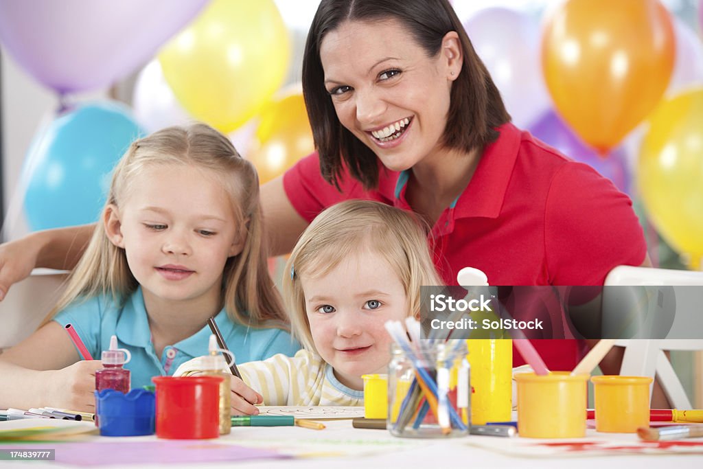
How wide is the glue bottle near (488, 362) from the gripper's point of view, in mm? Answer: The glue bottle near (488, 362): about 44mm.
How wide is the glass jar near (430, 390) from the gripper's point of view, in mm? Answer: The glass jar near (430, 390): about 82mm.
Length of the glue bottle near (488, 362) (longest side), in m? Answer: I make the glue bottle near (488, 362) about 0.158m.
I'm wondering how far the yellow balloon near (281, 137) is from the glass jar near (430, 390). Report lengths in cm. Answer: I get 114.9cm.
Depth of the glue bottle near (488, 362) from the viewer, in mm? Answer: The depth is 1341mm.
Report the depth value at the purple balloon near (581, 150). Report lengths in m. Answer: 2.460m or so.
